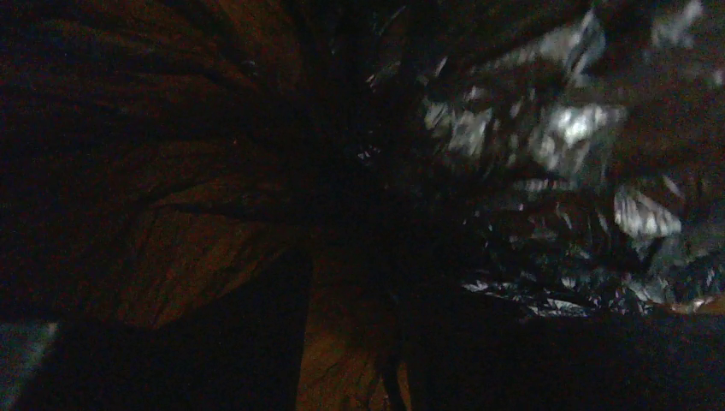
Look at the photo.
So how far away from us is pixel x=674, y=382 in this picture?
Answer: 1.2 inches.
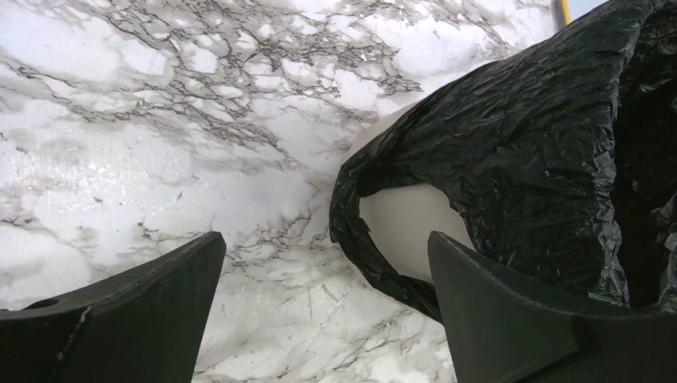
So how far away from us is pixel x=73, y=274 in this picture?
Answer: 9.6 inches.
